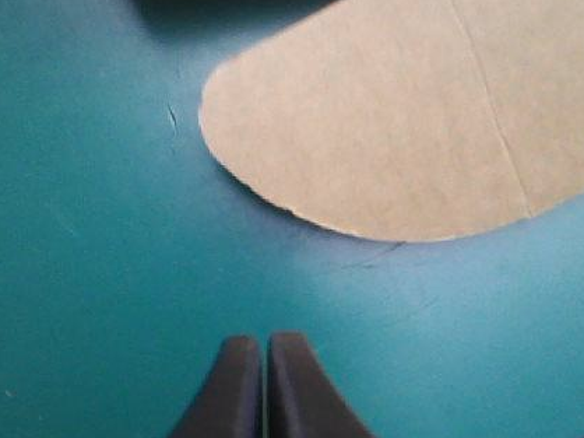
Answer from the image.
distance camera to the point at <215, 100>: 24 centimetres
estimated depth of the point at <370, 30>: 24 centimetres
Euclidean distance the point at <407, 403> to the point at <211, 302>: 8 centimetres
